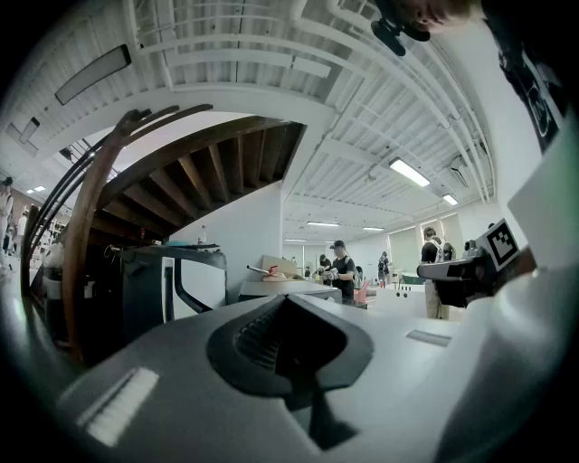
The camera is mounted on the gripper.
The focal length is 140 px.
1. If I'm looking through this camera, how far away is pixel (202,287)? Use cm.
Approximately 71 cm.
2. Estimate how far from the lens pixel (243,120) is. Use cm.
Approximately 105 cm.
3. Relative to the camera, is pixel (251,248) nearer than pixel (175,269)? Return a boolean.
False
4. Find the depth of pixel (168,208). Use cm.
Approximately 139 cm.
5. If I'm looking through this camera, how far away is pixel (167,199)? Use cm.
Approximately 121 cm.
